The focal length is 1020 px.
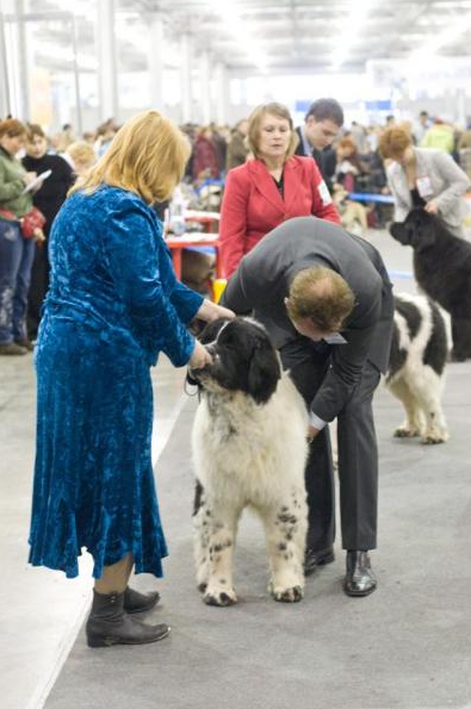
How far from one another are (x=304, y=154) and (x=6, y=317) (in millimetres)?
3767

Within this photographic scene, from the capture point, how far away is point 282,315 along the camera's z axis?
3375mm

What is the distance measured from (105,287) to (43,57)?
22.6m

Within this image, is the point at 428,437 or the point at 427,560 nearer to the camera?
the point at 427,560

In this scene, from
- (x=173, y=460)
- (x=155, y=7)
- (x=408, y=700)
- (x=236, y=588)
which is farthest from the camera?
(x=155, y=7)

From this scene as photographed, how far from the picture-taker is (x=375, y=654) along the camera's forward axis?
3022mm

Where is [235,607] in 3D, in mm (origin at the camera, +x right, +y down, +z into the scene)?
(0, 848, 3425)

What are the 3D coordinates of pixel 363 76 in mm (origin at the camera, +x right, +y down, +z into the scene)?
(6019, -13105, 48428)

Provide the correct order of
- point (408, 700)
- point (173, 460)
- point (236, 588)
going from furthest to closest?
point (173, 460) → point (236, 588) → point (408, 700)

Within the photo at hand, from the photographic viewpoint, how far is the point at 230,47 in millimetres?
42472

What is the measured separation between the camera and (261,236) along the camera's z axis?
14.7 ft

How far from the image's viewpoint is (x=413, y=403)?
5.53 metres

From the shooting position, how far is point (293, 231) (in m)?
3.27

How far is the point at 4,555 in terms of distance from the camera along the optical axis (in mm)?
3998

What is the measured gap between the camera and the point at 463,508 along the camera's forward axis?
4406mm

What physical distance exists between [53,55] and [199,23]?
888 centimetres

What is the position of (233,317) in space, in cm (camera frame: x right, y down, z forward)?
(-1, -11, 309)

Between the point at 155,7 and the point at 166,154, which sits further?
the point at 155,7

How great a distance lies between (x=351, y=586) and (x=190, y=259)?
680 centimetres

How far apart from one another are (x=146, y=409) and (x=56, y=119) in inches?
628

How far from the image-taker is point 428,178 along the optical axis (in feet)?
22.5

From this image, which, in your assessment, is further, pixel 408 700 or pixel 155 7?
pixel 155 7

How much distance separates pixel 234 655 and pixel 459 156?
59.3 feet
